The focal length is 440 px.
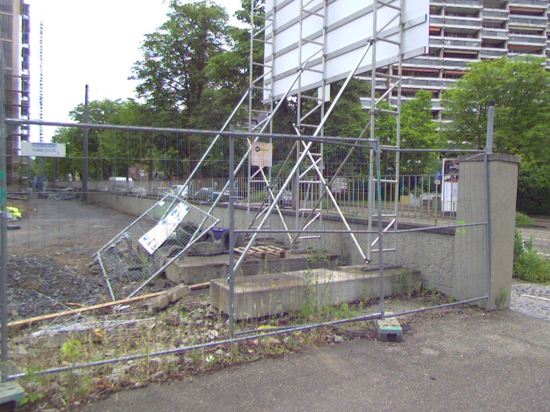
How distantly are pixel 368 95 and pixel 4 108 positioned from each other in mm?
72507

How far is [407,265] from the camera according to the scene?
6.75m

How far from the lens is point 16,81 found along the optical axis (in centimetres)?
6611

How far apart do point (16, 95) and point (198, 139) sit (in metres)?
50.2

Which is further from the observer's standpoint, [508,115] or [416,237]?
[508,115]

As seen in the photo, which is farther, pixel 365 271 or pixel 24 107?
pixel 24 107

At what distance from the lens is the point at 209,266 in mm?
6875

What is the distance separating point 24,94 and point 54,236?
226ft

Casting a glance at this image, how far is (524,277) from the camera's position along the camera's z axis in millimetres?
8359

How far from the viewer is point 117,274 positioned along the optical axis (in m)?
7.17

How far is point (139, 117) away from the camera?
2608 cm

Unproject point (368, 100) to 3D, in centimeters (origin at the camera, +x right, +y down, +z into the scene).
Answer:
(136, -146, 628)

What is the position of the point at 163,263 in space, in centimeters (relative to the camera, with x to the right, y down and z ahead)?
(-159, 79, 650)

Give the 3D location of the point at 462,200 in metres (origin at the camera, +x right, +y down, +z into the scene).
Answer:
(2.51, -0.07, 5.79)

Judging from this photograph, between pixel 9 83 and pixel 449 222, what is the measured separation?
2928 inches

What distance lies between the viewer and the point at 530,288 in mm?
7093

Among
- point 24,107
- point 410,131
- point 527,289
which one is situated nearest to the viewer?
point 527,289

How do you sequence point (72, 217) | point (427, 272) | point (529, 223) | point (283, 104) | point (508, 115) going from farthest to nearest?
1. point (508, 115)
2. point (529, 223)
3. point (72, 217)
4. point (283, 104)
5. point (427, 272)

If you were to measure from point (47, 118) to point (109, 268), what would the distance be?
15.6 feet

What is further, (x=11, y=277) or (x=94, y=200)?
(x=94, y=200)

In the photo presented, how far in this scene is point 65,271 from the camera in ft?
23.0

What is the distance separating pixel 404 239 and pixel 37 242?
29.2 ft

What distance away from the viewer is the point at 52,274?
633 centimetres
